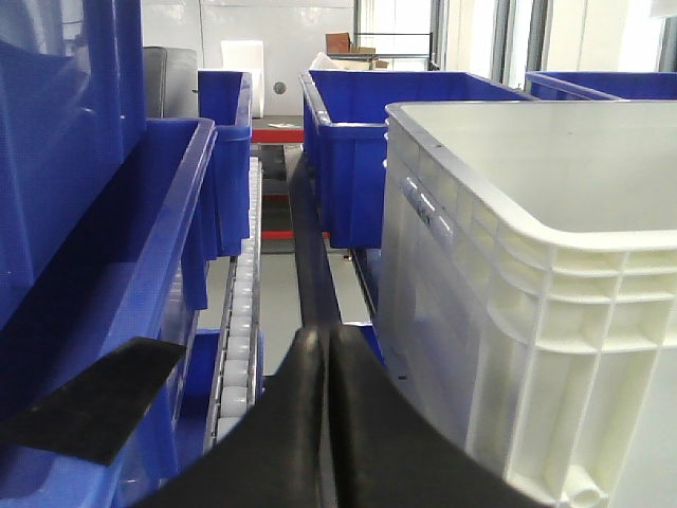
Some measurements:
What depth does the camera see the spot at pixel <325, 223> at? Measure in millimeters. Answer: 701mm
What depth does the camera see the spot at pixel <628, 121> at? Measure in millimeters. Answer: 496mm
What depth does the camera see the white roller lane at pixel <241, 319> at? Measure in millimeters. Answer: 530mm
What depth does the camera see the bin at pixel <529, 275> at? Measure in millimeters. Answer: 222mm
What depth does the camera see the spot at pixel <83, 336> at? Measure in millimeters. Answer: 469mm
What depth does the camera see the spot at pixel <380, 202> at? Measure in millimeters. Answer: 672mm
